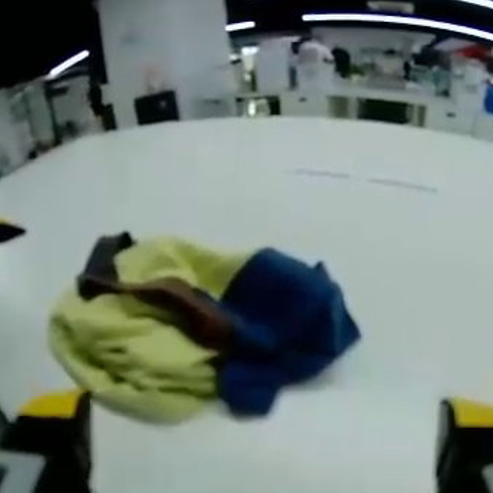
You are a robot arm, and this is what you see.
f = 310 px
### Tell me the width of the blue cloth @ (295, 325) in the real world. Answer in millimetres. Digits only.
101

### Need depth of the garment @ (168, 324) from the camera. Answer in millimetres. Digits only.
213

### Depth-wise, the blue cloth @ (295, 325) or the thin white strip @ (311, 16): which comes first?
blue cloth

